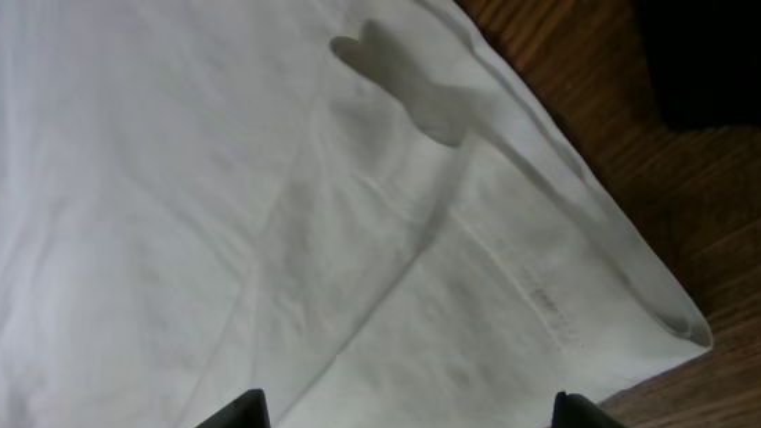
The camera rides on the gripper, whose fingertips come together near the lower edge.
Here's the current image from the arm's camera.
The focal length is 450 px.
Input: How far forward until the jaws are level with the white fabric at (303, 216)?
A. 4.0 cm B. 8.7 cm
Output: B
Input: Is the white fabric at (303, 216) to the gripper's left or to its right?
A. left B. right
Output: A
